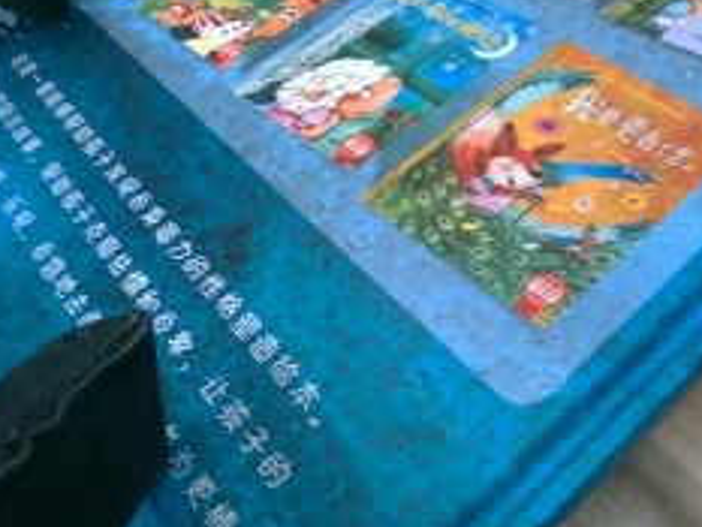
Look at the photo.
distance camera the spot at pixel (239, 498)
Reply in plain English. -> About 3.6 inches.
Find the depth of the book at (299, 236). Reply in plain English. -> It's 4.5 inches away.
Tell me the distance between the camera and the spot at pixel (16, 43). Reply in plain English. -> It's roughly 6.8 inches from the lens.
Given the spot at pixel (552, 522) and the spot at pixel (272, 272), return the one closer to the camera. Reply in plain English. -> The spot at pixel (552, 522), I think.
